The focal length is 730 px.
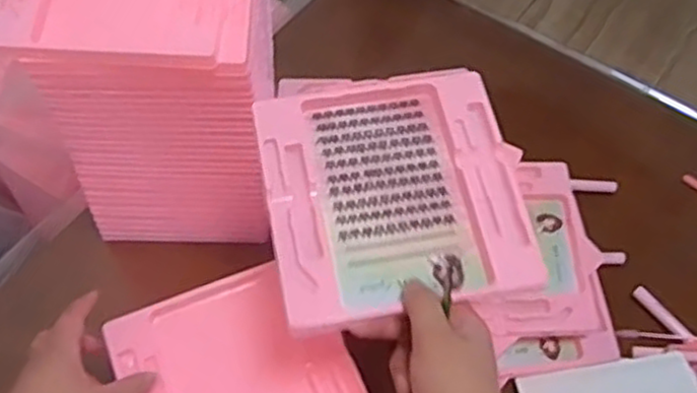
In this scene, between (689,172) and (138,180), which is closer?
(138,180)

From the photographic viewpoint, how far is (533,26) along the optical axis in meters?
2.312

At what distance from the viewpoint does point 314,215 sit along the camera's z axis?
543 millimetres

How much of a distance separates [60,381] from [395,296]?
0.254m

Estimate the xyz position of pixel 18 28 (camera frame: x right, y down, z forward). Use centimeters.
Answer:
(-27.3, -13.9, 60.6)

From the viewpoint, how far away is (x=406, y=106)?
1.991 feet

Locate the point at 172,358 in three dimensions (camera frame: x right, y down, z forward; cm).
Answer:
(-15.3, 14.2, 63.7)

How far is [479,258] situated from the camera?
0.541 meters

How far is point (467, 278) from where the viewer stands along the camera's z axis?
53.5cm

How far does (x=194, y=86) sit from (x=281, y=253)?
0.639 ft

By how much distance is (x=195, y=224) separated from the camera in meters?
0.817

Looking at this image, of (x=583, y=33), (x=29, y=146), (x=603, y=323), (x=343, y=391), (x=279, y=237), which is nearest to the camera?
(x=279, y=237)

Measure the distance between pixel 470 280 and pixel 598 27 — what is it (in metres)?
1.946

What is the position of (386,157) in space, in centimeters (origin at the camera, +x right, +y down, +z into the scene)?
(3.0, -3.1, 58.6)

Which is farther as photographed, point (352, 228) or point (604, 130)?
point (604, 130)

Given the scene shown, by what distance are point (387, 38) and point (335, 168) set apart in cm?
55.2

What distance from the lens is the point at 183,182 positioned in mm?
775

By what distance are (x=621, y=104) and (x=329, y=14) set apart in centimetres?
43.3

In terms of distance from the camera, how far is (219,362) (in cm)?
63.7

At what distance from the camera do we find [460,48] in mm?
1089

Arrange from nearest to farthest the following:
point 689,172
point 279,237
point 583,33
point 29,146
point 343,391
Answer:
point 279,237 < point 343,391 < point 689,172 < point 29,146 < point 583,33

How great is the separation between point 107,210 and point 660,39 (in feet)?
6.318

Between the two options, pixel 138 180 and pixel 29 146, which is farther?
pixel 29 146
